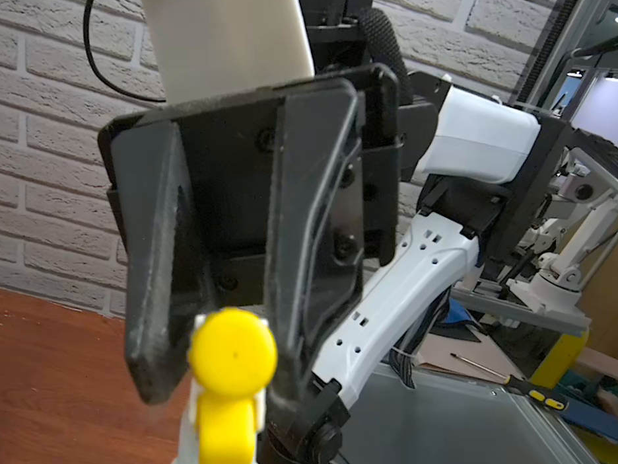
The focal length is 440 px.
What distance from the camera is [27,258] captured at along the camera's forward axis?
26.21 inches

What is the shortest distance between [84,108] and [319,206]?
0.601m

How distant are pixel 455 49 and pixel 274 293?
25.73 inches

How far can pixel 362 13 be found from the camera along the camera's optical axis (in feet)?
0.696

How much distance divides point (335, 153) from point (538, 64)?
26.19 inches

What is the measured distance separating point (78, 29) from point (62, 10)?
26mm

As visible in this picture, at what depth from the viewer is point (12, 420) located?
1.347ft

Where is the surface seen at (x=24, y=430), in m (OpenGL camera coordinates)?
(-0.304, -0.197, -0.406)

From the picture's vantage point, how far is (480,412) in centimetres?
76.8

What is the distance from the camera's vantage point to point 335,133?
0.421 feet

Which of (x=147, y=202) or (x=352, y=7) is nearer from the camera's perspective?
(x=147, y=202)

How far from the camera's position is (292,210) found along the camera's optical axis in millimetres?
110

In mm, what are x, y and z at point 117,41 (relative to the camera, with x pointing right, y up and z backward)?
(-252, 229, -580)

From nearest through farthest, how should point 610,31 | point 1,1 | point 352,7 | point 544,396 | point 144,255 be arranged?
point 144,255, point 352,7, point 1,1, point 610,31, point 544,396

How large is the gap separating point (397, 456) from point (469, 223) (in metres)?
0.314

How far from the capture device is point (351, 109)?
13.4 cm

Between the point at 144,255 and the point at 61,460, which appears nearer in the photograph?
the point at 144,255

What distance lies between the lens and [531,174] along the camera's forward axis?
451 millimetres

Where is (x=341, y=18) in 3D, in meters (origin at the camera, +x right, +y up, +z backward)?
(0.011, 0.082, -0.209)

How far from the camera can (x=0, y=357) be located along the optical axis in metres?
0.480

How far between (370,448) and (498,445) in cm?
23.4

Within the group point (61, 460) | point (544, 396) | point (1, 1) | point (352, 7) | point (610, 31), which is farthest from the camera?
point (544, 396)

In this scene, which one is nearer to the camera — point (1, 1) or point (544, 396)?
point (1, 1)
